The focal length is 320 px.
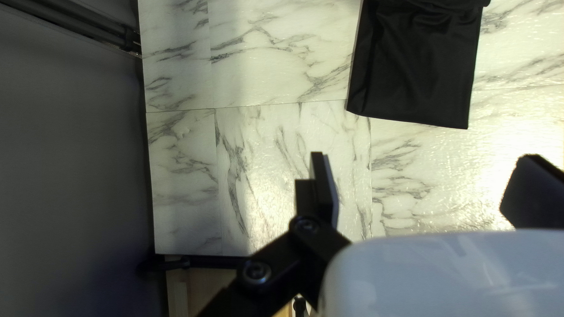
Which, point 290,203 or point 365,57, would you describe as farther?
point 290,203

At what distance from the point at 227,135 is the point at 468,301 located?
0.61m

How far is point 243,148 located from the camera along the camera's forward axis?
25.26 inches

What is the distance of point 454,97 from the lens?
0.55 m

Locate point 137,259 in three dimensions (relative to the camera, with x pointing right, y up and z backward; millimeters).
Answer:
(-307, -197, -668)

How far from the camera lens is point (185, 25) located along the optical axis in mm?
645

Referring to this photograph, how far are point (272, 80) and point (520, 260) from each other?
0.58 m

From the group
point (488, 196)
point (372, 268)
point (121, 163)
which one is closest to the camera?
point (372, 268)

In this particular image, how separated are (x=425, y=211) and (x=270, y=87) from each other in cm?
37.1

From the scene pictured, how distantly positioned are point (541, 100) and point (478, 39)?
145 mm

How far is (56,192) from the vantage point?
1.626 feet

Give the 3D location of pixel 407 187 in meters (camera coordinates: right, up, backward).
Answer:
(0.228, -0.040, -0.582)

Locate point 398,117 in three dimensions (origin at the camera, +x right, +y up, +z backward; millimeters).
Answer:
(205, 87, -569)

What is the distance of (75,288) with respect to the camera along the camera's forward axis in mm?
527

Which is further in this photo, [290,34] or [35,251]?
[290,34]

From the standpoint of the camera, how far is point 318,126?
60.7 centimetres

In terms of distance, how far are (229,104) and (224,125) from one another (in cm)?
4.3

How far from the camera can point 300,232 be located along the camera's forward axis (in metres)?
0.10

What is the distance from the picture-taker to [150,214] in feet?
2.32

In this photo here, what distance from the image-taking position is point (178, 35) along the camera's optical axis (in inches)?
25.57

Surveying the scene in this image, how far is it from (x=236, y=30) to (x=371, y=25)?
256 mm

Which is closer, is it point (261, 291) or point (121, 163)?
point (261, 291)

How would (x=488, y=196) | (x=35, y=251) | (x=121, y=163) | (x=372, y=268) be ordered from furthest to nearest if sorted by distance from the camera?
(x=121, y=163) → (x=488, y=196) → (x=35, y=251) → (x=372, y=268)
